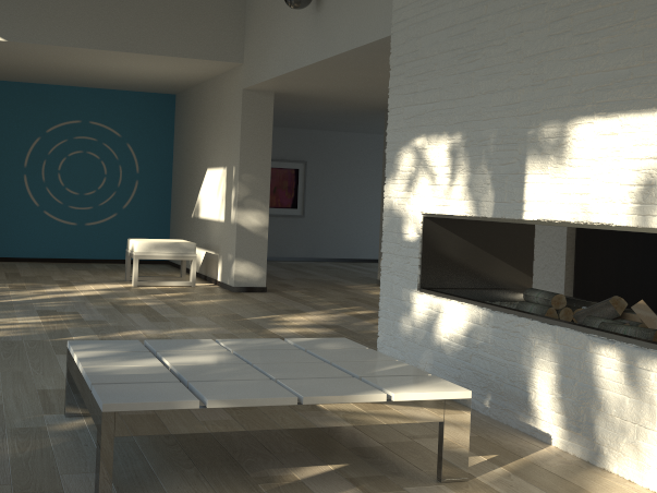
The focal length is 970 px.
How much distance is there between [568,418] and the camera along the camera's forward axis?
12.3 ft

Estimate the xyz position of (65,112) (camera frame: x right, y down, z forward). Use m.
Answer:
(-3.26, -1.66, 12.02)

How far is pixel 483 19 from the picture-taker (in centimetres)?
442

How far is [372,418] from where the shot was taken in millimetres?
3169

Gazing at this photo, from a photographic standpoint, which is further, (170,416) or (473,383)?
(473,383)

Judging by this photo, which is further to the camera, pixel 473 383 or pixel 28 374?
pixel 28 374

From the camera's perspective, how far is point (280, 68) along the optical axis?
26.4 ft

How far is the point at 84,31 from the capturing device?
28.6 feet

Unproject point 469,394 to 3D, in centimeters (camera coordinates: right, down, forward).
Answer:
(48, 50, 328)

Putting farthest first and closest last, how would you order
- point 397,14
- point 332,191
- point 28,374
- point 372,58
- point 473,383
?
point 332,191 > point 372,58 > point 397,14 > point 28,374 > point 473,383

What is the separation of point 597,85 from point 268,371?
1613 mm

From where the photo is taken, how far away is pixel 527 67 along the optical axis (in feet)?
13.3

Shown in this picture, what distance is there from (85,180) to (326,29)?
6.03 metres

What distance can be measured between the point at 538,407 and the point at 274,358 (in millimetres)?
1096

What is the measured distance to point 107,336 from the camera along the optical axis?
20.4ft

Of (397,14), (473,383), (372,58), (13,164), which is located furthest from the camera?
(13,164)

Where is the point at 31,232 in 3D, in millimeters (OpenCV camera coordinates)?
(-3652, -172, 11970)

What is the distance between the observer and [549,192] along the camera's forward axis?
3.87 meters

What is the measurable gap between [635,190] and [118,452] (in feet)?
6.74

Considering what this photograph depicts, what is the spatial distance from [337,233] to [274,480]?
11291 millimetres

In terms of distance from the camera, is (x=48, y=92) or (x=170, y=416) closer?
(x=170, y=416)

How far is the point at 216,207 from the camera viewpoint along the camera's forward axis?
33.2 ft

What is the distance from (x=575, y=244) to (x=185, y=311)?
3093mm
